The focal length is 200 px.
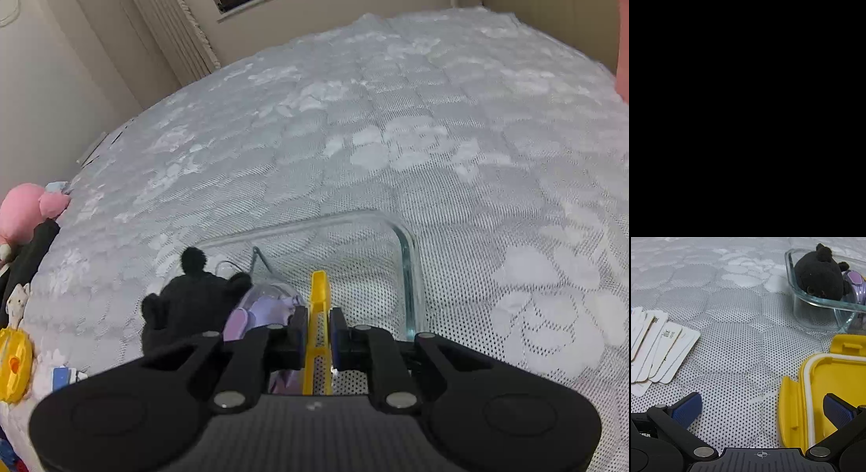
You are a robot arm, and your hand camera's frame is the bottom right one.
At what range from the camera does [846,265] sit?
235 millimetres

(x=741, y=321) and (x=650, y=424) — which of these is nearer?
(x=650, y=424)

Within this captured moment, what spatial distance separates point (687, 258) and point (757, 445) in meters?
0.327

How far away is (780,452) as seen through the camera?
6.3 centimetres

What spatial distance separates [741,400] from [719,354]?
0.180 ft

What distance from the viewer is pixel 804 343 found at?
0.704 feet

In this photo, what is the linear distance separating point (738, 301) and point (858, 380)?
176 mm

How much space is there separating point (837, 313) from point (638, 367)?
0.236 m

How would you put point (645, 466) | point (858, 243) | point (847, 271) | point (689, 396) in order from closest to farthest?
point (645, 466)
point (689, 396)
point (847, 271)
point (858, 243)

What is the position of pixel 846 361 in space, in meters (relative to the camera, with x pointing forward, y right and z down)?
(0.196, 0.106, 0.008)

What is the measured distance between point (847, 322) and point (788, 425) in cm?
15.1

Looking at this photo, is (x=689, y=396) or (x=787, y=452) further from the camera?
(x=689, y=396)

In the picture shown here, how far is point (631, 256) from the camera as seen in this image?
331 millimetres

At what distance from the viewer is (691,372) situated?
184mm

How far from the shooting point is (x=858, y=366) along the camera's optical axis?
19.7 centimetres

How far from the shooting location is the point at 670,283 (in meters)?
0.271

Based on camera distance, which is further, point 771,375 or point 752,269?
point 752,269

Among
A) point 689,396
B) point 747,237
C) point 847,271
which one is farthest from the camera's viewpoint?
point 747,237

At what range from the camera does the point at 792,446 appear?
138mm

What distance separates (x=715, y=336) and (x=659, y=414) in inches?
5.34

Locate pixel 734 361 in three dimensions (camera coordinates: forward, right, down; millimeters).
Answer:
(195, -14, 7)

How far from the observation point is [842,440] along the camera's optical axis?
0.067m

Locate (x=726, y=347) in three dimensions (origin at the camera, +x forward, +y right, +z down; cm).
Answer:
(20.4, -2.3, -0.7)
